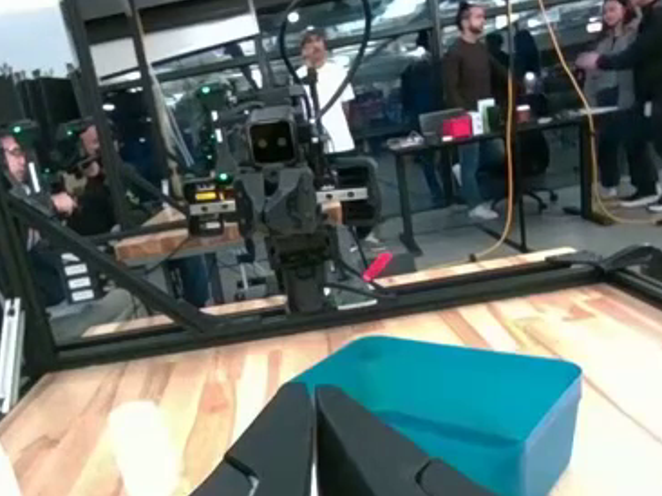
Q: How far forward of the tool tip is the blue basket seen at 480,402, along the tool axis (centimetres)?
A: ~30.8 centimetres
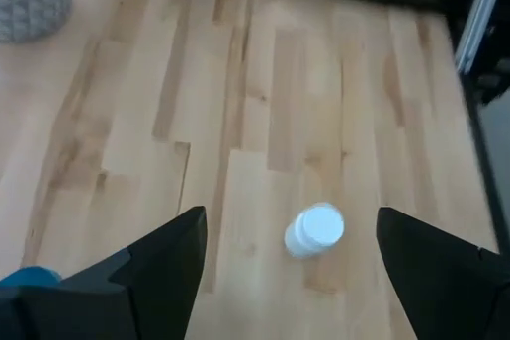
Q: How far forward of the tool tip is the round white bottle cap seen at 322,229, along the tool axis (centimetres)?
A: ~13.9 centimetres
